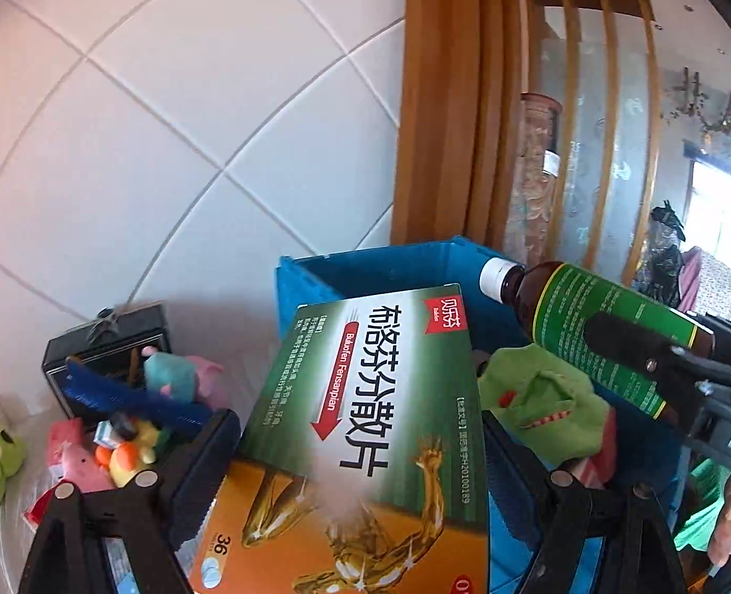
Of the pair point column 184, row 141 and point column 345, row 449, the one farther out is point column 184, row 141.
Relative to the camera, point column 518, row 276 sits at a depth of 17 centimeters.
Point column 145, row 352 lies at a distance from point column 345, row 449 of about 52 centimeters.
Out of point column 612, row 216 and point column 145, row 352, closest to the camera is point column 145, row 352.
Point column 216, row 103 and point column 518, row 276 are 63 centimeters apart.
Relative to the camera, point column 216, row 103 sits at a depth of 50 centimeters.
